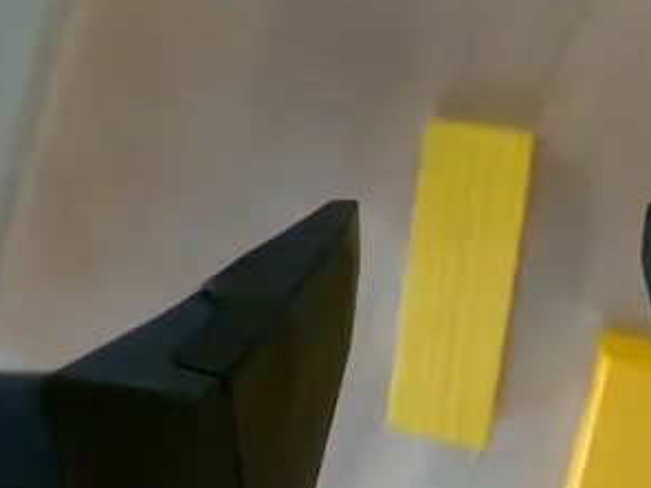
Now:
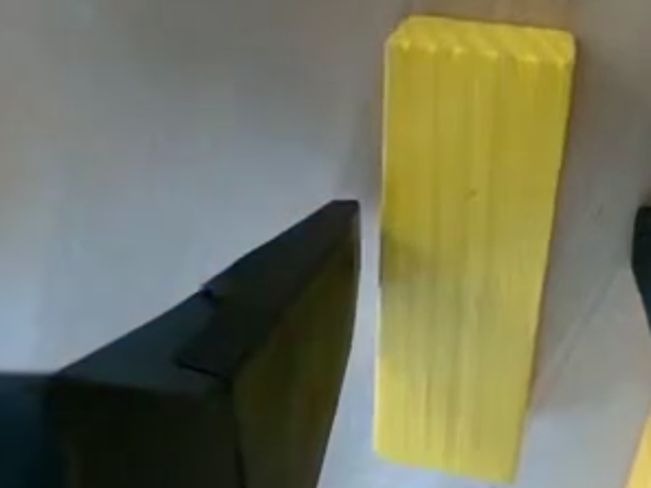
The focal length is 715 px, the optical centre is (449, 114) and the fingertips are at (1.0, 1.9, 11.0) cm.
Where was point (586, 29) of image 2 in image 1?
[542, 129]
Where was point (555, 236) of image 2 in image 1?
[519, 271]
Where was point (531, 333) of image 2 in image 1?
[500, 343]
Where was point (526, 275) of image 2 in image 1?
[499, 298]
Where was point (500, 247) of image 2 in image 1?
[483, 277]
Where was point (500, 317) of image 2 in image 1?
[483, 319]
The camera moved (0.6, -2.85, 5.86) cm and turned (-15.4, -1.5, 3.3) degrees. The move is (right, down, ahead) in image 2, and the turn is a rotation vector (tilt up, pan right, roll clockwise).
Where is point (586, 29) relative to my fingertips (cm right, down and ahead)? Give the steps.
Match in image 1: (542, 129)
Lens distortion: small
Corrected for the turn = (542, 129) rotated by (15.4, 1.5, -3.3) degrees = (560, -73)
Shift in y = -73 − 29 = -102 px
Pixels from centre = -73 − 114 = -187 px
Depth = (focal length × move down − pixels from centre × move ahead) / shift = (715 × (-2.85) − (-187) × 5.86) / (-102) = (-2037.75 − (-1095.82)) / (-102) = -941.93 / (-102) = 9.2 cm
Right of the camera = (x − centre x) × depth / focal length = (586 − 449) × 9.2 / 715 = 1.8 cm
Down from the camera = (y − centre y) × depth / focal length = (29 − 114) × 9.2 / 715 = -1.1 cm
Offset = (right, down, depth) − fingertips = (1.8, -1.1, 9.2) − (1.0, 1.9, 11.0) = (0.8, -3.0, -1.8) cm
Between the fingers? no
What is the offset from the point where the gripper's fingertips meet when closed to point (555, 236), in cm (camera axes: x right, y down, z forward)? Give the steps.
Match in image 1: (519, 271)
Lens distortion: small
Corrected for the turn = (519, 271) rotated by (15.4, 1.5, -3.3) degrees = (540, 72)
Shift in y = 72 − 236 = -164 px
Pixels from centre = 72 − 114 = -42 px
Depth = (focal length × move down − pixels from centre × move ahead) / shift = (715 × (-2.85) − (-42) × 5.86) / (-164) = (-2037.75 − (-246.12)) / (-164) = -1791.63 / (-164) = 10.9 cm
Right of the camera = (x − centre x) × depth / focal length = (555 − 449) × 10.9 / 715 = 1.6 cm
Down from the camera = (y − centre y) × depth / focal length = (236 − 114) × 10.9 / 715 = 1.9 cm
Offset = (right, down, depth) − fingertips = (1.6, 1.9, 10.9) − (1.0, 1.9, 11.0) = (0.6, 0.0, -0.1) cm
Between the fingers? yes
